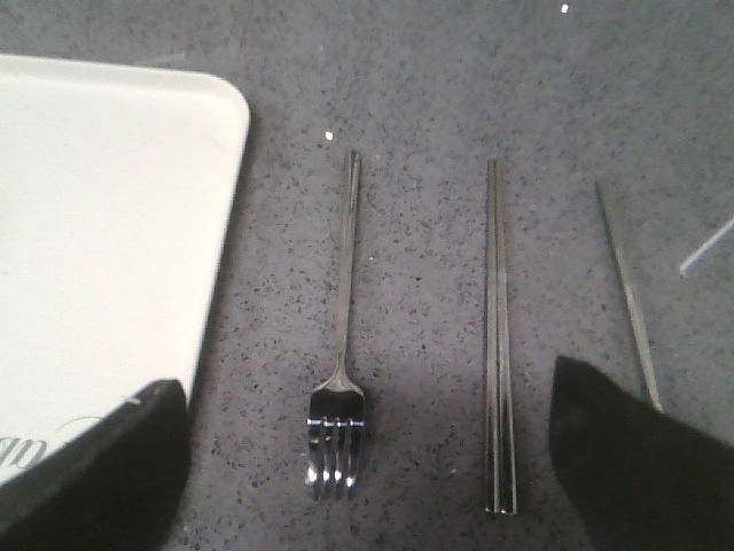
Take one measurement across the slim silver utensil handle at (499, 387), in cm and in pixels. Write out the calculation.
Physical size ≈ 18.5 cm
Edges: (498, 162), (501, 512)
Apparent size = √((501 − 498)² + (512 − 162)²) = 350 px
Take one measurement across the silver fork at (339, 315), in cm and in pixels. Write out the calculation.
Physical size ≈ 15.2 cm
Edges: (333, 487), (344, 189)
Apparent size = √((344 − 333)² + (487 − 189)²) = 298 px
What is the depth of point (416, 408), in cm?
26.2
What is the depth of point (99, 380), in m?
0.257
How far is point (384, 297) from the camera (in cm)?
28.6
